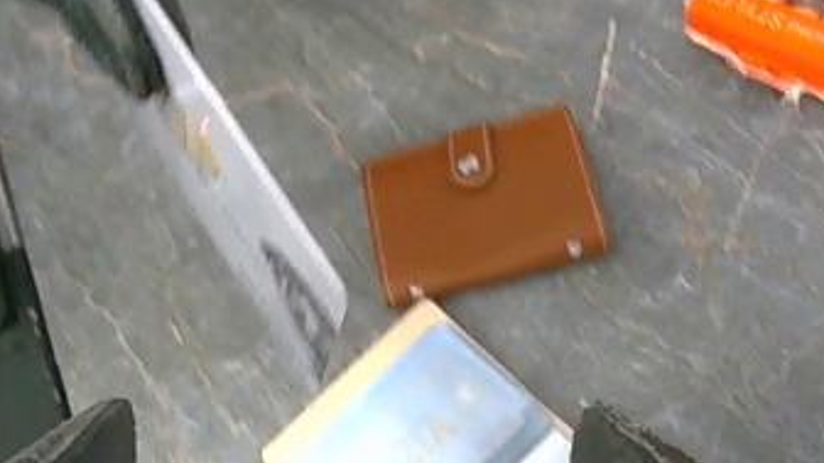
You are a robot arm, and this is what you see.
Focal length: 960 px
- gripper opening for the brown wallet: 4.0in.
